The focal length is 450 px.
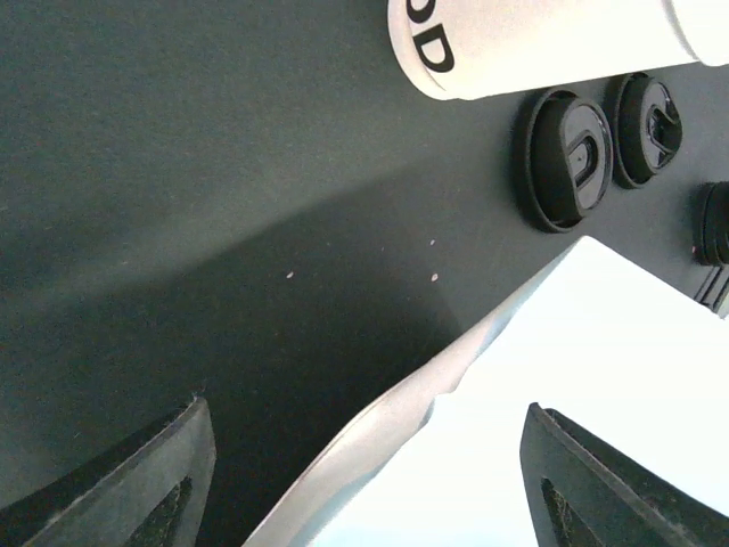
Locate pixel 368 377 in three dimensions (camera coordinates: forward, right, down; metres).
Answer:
(0.199, 0.001, 0.045)

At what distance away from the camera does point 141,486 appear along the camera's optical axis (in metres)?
0.07

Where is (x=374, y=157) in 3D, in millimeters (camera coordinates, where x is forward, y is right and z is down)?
(191, 4, -51)

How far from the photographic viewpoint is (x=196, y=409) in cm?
8.9

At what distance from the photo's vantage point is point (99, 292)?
5.19 inches

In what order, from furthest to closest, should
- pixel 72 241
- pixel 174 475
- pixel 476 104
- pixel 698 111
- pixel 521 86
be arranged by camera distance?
1. pixel 698 111
2. pixel 476 104
3. pixel 521 86
4. pixel 72 241
5. pixel 174 475

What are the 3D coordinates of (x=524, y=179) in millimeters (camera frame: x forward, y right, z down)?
(253, 90, -55)

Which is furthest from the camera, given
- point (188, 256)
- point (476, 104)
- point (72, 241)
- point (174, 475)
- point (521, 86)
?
point (476, 104)

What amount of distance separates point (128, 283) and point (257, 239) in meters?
0.04

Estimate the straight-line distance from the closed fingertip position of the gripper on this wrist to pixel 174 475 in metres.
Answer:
0.04

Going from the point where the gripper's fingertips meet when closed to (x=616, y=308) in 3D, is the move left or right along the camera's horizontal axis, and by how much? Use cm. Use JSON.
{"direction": "right", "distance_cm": 8.4}

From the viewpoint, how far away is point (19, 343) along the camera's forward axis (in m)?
0.12

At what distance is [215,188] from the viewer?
0.15 meters

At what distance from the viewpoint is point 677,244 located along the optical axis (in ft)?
1.40

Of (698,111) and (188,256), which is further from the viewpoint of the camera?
(698,111)

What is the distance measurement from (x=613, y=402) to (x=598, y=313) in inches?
1.25

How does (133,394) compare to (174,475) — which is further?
(133,394)

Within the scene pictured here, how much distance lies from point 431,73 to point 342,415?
0.15m

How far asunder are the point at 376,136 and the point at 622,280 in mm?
111

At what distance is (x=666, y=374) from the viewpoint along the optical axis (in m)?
0.15

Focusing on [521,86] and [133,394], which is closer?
[133,394]

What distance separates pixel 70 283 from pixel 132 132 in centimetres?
4.8

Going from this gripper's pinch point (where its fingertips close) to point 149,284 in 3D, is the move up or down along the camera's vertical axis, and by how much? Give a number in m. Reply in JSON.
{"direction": "up", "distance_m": 0.031}

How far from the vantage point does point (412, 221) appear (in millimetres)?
208

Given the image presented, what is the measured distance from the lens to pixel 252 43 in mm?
154

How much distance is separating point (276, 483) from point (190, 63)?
15.4cm

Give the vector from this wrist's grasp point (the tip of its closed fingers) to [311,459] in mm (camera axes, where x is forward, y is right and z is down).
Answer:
(88, -23, 42)
